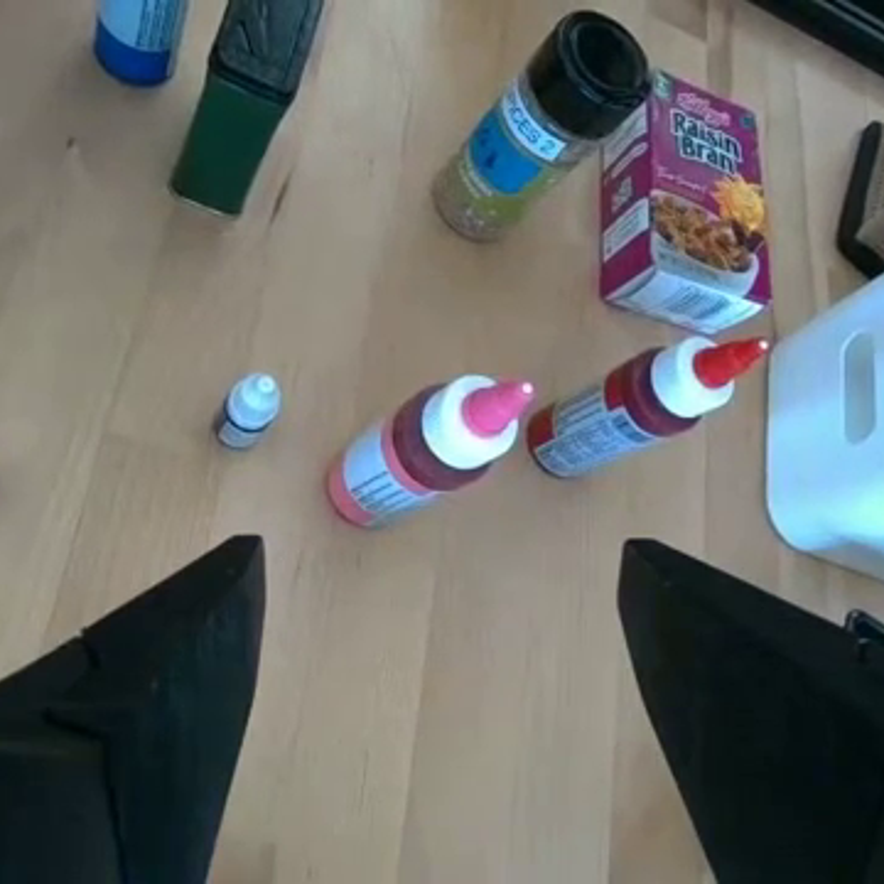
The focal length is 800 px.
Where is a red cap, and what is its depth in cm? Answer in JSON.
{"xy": [720, 364], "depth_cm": 28.0}
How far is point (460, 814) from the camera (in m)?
0.31
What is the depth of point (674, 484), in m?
0.39
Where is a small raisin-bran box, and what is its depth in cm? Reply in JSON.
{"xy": [683, 259], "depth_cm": 38.2}
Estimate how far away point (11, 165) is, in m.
0.31
